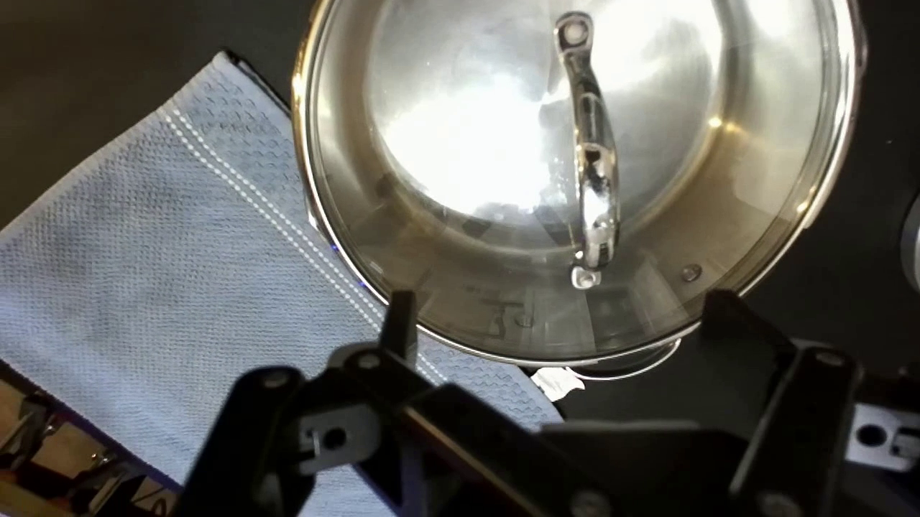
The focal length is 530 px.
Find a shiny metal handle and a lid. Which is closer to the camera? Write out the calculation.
Shiny metal handle: at (595, 151), depth ≈ 19.8 cm
Lid: at (675, 149), depth ≈ 36.6 cm
Depths: 19.8 < 36.6
Closer to the camera: shiny metal handle
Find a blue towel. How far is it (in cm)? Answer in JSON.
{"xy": [177, 284], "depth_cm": 41.1}
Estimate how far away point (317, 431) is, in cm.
11.1
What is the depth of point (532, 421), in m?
0.484
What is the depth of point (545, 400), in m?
0.473
